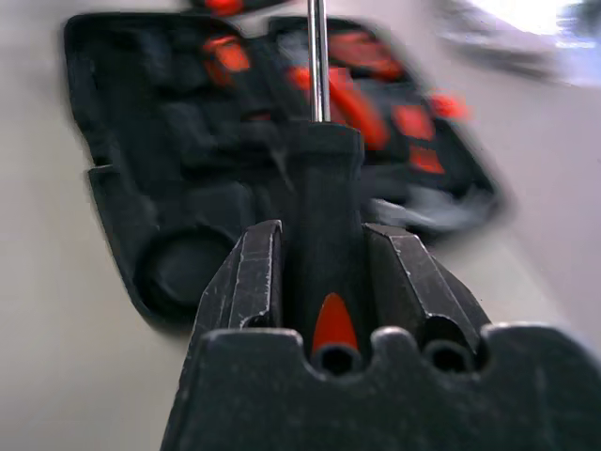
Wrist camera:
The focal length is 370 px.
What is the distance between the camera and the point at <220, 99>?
Looks like 228 millimeters.
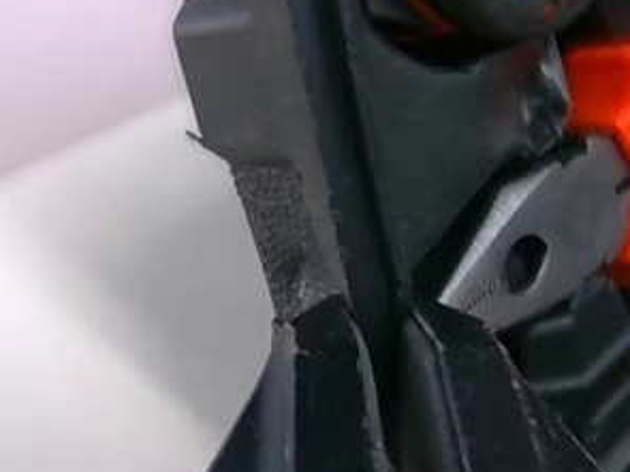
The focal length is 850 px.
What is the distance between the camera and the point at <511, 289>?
Looks like 113 millimeters.
